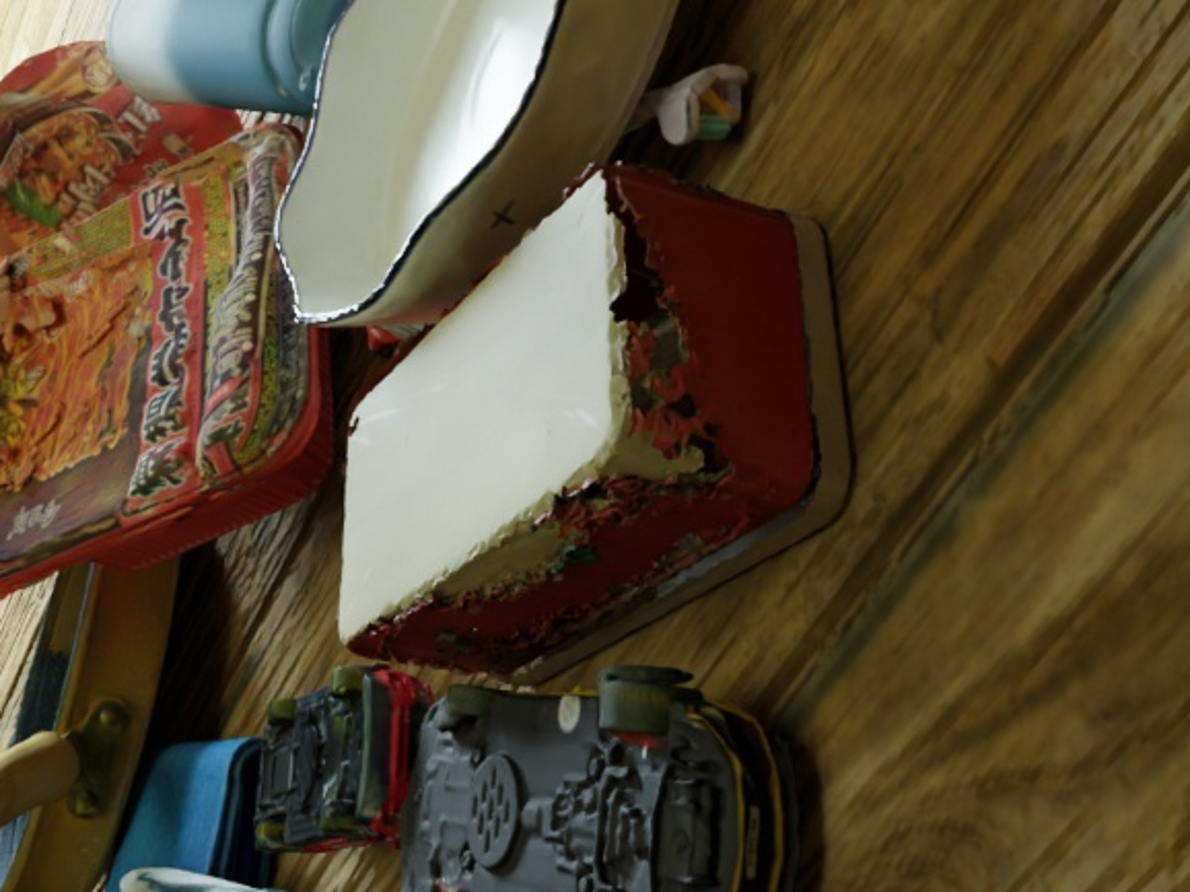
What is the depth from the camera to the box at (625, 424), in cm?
50.1
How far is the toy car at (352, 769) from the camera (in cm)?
60.2
